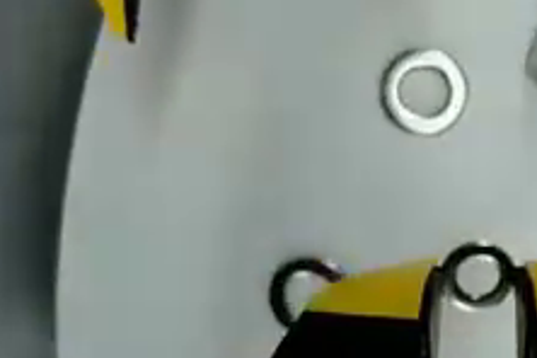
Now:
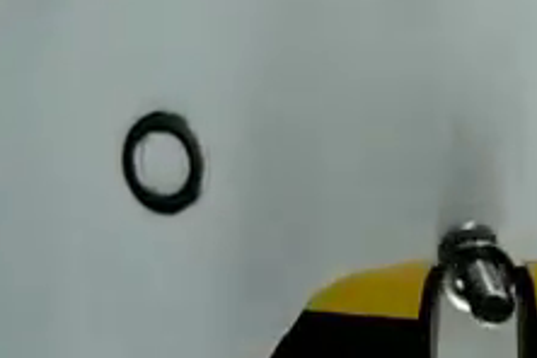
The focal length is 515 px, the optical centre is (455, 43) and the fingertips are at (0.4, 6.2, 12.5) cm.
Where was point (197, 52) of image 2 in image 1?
[343, 209]
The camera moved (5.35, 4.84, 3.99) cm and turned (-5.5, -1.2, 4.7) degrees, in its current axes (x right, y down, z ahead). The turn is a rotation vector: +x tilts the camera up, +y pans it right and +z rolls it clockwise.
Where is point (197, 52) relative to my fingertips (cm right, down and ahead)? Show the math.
Same point in image 1: (343, 209)
Lens distortion: too large to triangulate
Estimated depth ≈ 16.1 cm
Right of the camera ≈ -8.9 cm
Down from the camera ≈ 0.3 cm
From the fingertips = (right, down, depth) − fingertips = (-8.9, 0.3, 16.1) − (0.4, 6.2, 12.5) = (-9.3, -5.9, 3.6) cm
Is that point where the fingertips would close? no
